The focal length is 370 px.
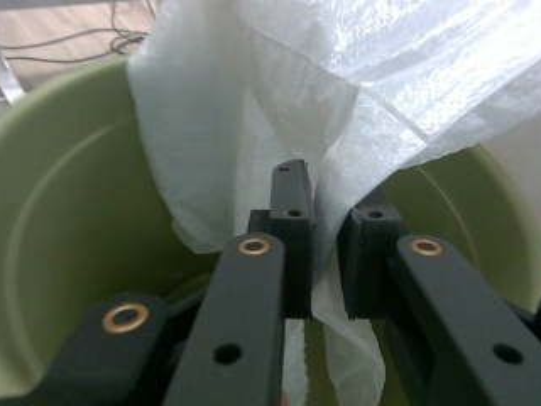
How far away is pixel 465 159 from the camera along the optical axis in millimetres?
175

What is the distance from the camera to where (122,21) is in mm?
2120

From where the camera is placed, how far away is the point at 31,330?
13.1 cm

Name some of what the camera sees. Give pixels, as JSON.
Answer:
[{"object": "bag", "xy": [323, 279]}]

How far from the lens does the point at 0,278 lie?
12.6 cm

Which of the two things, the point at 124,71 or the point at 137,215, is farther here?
the point at 137,215

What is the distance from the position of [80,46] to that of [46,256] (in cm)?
208.5

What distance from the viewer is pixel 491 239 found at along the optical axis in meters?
0.159

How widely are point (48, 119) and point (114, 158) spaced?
4.1 centimetres

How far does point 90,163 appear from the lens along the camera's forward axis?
0.188m

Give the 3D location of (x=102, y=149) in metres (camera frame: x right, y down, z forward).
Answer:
(-0.085, -0.027, 0.193)

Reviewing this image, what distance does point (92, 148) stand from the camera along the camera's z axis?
0.188 meters

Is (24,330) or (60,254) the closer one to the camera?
(24,330)

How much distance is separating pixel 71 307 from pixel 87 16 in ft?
7.972

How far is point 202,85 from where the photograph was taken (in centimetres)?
17.3

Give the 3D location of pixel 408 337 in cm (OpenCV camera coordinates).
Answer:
(2.9, 2.8, 7.4)

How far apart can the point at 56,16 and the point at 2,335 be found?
2.486 metres

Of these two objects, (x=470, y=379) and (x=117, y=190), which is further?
(x=117, y=190)
